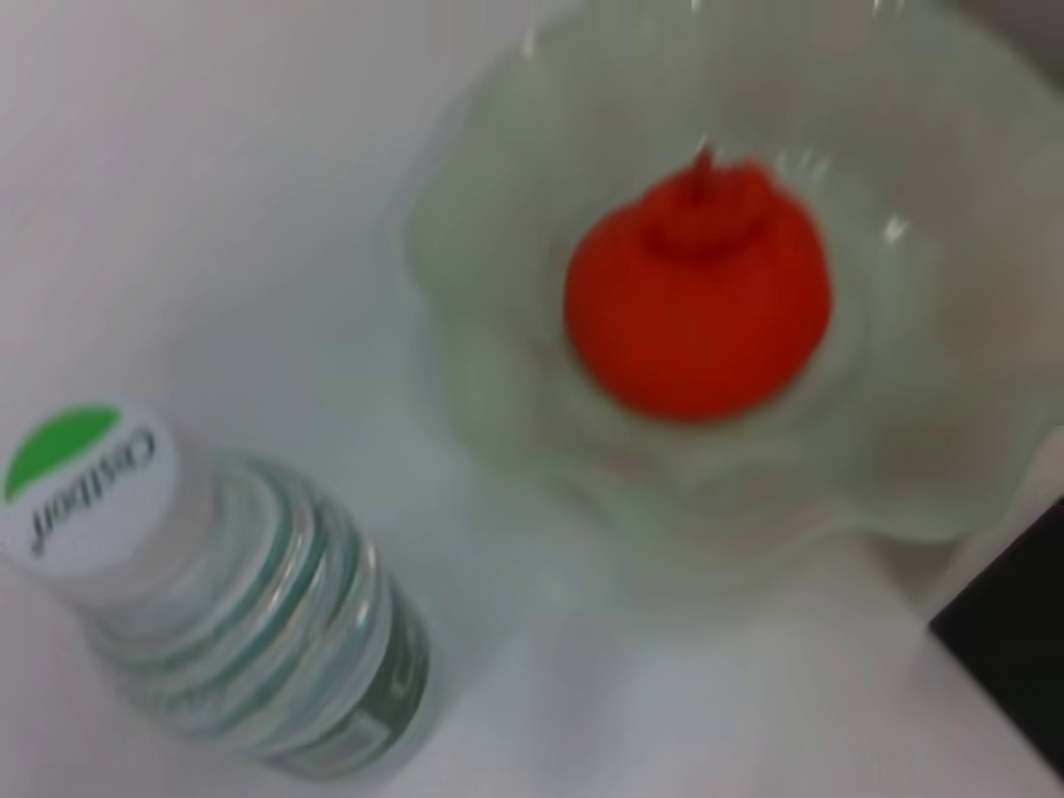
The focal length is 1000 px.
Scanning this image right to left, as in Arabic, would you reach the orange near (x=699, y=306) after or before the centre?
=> before
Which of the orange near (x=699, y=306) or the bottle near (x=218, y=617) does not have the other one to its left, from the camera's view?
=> the bottle
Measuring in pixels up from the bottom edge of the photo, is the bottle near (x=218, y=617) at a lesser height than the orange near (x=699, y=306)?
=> yes
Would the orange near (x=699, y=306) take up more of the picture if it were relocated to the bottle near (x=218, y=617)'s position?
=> yes
